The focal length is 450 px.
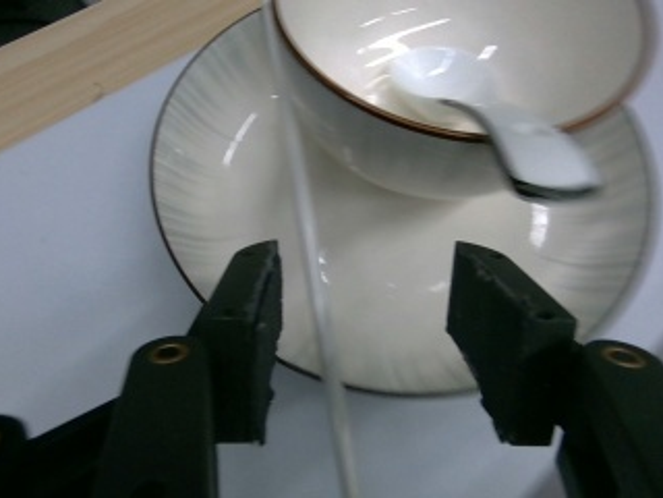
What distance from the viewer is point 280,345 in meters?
0.14

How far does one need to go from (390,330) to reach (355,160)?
0.06 meters

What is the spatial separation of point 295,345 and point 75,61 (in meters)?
0.21

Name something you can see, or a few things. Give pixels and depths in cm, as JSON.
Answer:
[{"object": "thin white stick", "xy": [313, 289], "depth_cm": 16.5}]

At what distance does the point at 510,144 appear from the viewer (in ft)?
0.30

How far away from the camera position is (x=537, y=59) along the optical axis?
160 millimetres

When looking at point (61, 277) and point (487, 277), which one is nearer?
point (487, 277)

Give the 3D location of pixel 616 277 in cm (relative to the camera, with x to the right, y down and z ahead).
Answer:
(9.3, 0.9, 14.6)

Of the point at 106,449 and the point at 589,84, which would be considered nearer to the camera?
the point at 106,449

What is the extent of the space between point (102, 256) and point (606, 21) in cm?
19.8

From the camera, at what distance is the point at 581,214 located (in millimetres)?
170

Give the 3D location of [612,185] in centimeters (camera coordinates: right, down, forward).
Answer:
(10.5, -2.4, 16.7)

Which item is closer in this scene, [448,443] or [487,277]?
[487,277]

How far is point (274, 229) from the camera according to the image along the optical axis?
175 mm

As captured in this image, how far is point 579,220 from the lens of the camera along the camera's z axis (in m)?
0.17

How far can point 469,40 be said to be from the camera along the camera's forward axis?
0.572ft

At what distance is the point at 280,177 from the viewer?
0.604 feet

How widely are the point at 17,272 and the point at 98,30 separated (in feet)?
0.51
